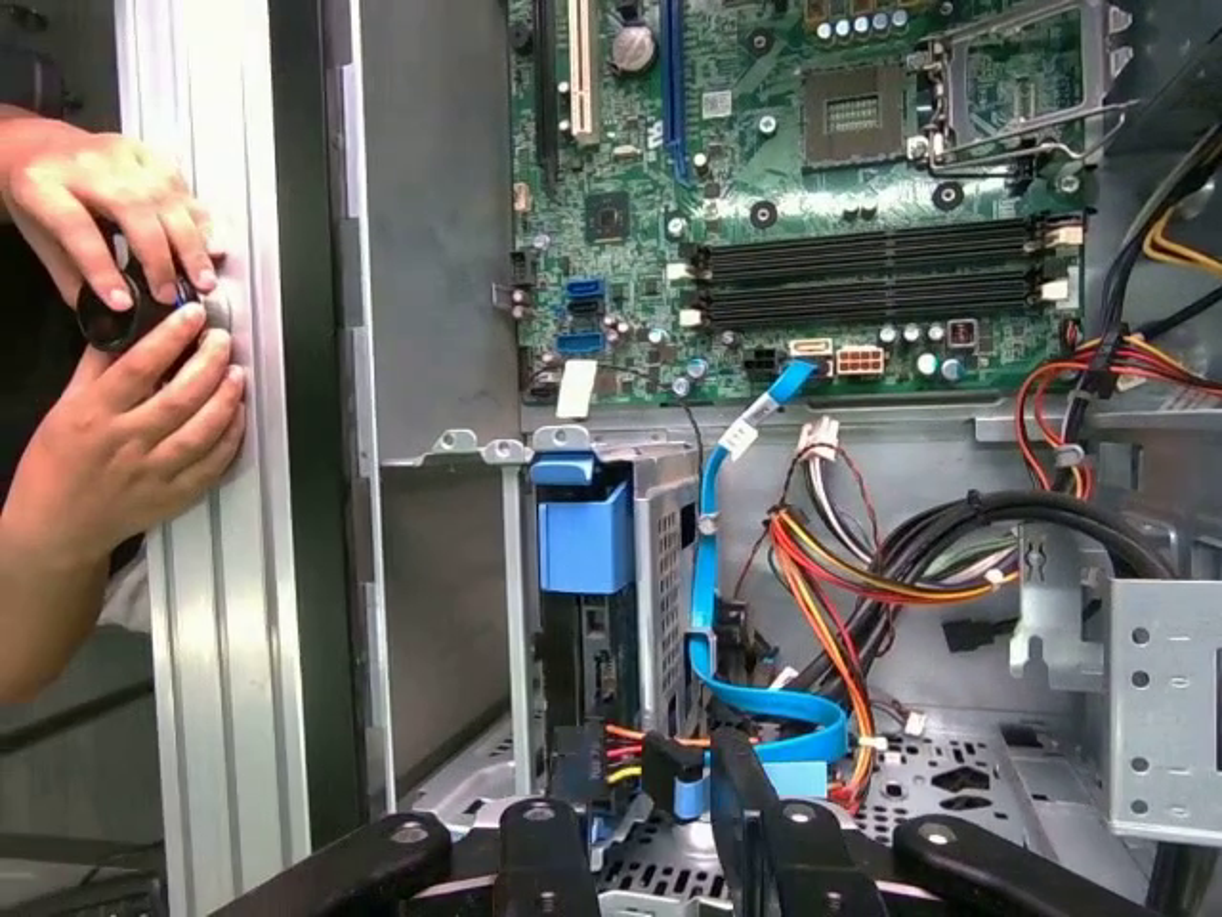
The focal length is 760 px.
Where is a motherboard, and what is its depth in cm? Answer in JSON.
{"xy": [736, 209], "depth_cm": 33.6}
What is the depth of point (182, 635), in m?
0.470
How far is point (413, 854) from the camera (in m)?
0.100
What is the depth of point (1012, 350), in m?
0.305
